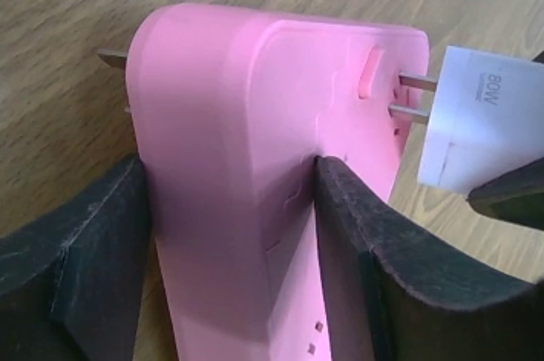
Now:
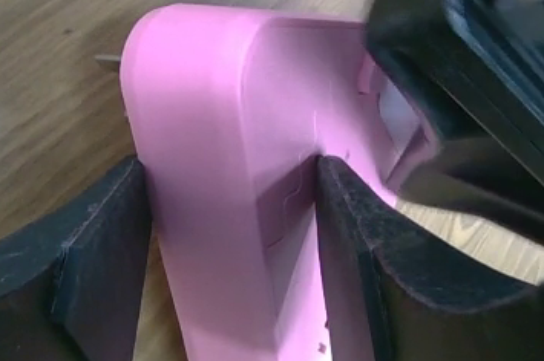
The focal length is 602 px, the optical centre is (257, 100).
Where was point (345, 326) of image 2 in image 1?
on the gripper
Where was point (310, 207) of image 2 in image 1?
moved
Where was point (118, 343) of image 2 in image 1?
on the gripper
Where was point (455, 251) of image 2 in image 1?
on the gripper
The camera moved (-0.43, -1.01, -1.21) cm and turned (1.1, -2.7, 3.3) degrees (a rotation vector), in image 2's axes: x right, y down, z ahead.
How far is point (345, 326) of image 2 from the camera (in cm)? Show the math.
Same point in image 1: it moves with the camera, so can't triangulate
Depth ≈ 9.8 cm
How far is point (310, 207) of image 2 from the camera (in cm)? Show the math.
Same point in image 1: it moved, so can't triangulate
Depth ≈ 14.7 cm
